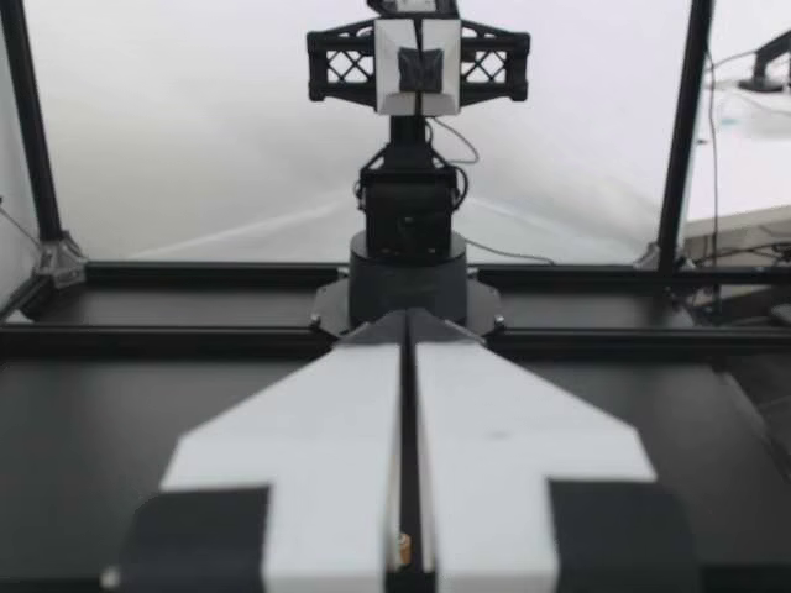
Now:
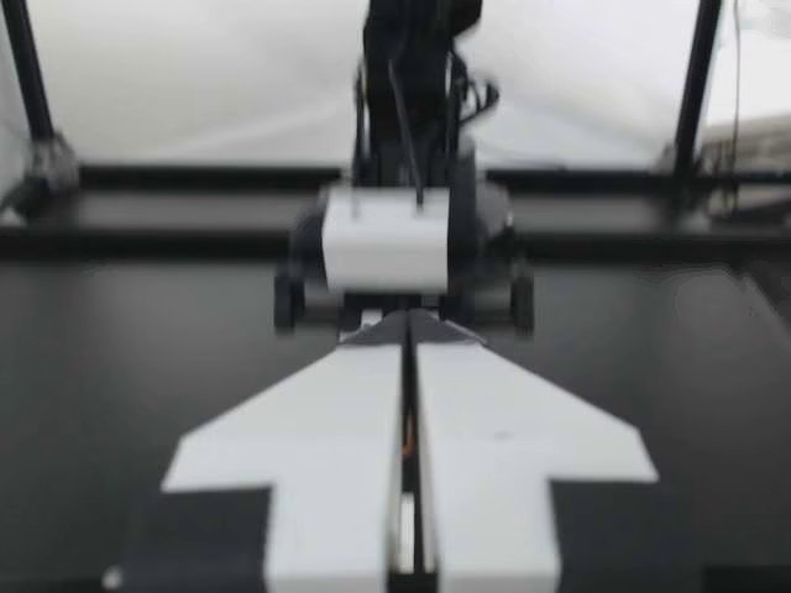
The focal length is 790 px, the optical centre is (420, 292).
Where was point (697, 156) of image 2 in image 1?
[680, 252]
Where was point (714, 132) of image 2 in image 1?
[696, 231]
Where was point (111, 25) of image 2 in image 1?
[121, 133]
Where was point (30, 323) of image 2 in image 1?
[33, 421]
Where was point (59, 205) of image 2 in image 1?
[65, 305]
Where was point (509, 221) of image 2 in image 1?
[500, 320]
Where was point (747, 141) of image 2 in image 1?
[727, 238]
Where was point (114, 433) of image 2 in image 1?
[113, 533]
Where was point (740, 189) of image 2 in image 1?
[721, 288]
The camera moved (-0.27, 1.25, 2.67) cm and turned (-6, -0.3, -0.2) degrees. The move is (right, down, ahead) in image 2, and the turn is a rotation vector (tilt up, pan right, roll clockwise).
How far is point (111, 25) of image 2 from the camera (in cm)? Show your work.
Same point in image 1: (121, 133)
Lens distortion: small
Corrected for the turn = (121, 133) rotated by (6, 0.3, 0.2) degrees = (118, 44)
Shift in y = 44 - 25 = 19 px
Pixels from centre = 44 - 292 = -248 px
Depth = (focal length × move down - pixels from centre × move ahead) / shift = (790 × 1.25 - (-248) × 2.67) / 19 = (987.5 - (-662.16)) / 19 = 1649.66 / 19 = 86.8 cm
